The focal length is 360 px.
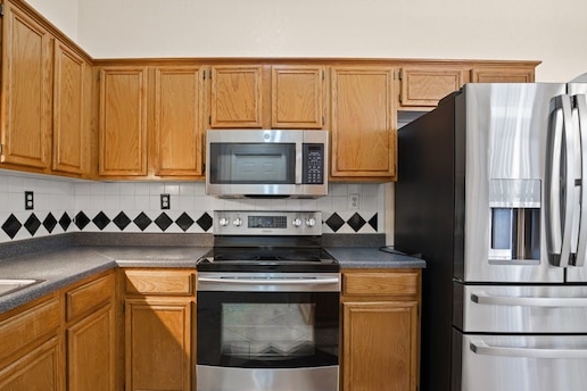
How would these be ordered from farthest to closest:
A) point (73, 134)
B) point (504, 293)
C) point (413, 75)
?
point (413, 75), point (73, 134), point (504, 293)

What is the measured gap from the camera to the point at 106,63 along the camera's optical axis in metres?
2.32

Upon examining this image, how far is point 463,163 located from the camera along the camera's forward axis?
1778 millimetres

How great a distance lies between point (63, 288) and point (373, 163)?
1.90 m

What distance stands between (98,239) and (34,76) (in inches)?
49.3

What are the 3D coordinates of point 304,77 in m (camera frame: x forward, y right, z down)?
(2.39, 0.06, -0.77)

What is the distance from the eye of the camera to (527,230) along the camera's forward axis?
1752 millimetres

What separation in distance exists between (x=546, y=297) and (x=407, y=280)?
0.63m

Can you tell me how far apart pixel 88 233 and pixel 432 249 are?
236cm

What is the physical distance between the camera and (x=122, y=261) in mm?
1944

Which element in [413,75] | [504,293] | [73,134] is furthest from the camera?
[413,75]

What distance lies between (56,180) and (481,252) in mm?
2619

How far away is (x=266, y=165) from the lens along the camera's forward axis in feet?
7.37

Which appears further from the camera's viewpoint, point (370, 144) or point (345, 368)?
point (370, 144)

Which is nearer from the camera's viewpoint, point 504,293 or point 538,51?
point 504,293

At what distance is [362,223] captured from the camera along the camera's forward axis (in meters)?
2.71

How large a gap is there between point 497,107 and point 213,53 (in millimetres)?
1876

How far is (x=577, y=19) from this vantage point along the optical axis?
113 inches

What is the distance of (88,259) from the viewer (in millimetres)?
1917

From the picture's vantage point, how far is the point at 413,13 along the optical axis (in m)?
2.74

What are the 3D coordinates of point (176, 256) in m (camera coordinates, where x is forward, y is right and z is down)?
(2.12, -0.71, 0.37)

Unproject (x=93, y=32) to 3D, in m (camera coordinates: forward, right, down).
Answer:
(2.58, -1.48, -1.20)

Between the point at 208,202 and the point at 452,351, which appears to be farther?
the point at 208,202
